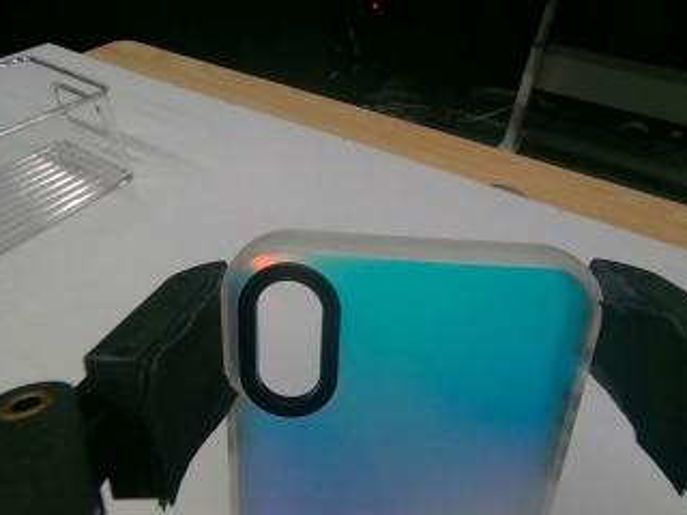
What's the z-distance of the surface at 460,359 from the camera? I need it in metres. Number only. 0.08
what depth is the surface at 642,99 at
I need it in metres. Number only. 1.43
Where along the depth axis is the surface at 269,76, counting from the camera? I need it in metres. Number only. 1.63
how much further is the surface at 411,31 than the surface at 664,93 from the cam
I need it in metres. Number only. 0.46
